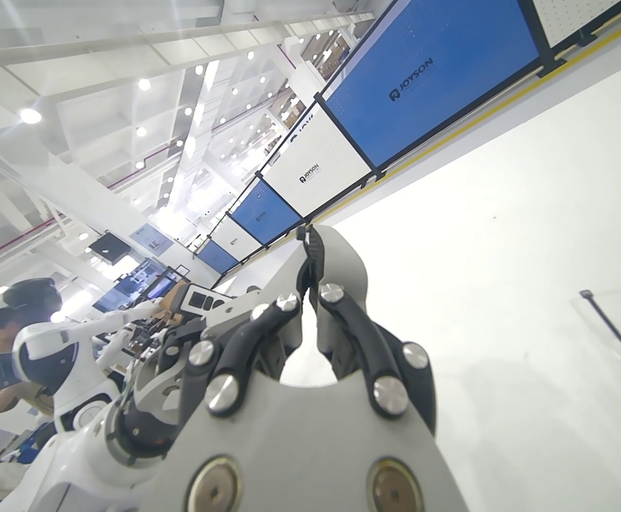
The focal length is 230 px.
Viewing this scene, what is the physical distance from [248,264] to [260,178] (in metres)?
1.585

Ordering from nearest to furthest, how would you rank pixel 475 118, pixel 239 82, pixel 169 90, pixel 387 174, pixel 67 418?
pixel 67 418 → pixel 475 118 → pixel 387 174 → pixel 169 90 → pixel 239 82

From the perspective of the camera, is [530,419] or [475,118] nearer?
[530,419]

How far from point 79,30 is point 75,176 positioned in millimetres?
2725

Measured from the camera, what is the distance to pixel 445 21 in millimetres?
1600

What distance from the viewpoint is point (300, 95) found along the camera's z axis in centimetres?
695.7

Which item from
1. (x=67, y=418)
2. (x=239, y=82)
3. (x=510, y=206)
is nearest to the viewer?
(x=510, y=206)

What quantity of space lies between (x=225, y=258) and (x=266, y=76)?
627.9 cm

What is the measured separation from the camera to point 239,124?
6.831 metres

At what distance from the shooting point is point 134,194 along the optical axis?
6315 mm

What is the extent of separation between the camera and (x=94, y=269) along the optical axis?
5771 millimetres

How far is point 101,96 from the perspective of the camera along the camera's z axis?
15.360ft

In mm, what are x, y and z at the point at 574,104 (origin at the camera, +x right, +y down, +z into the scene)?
(365, -200, 307)

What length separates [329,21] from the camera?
7.110 metres

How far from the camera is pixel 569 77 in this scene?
1.356 meters

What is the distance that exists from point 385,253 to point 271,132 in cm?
787.5

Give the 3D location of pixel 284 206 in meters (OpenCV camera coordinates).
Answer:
(-0.421, -0.555, 3.110)

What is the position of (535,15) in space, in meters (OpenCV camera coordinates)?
(1.494, -1.562, 1.466)

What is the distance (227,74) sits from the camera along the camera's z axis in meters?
6.184

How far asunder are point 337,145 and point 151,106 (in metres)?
6.018

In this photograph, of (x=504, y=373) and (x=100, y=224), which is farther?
(x=100, y=224)

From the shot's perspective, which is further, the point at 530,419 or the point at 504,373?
the point at 504,373

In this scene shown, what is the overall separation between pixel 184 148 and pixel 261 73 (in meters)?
3.382
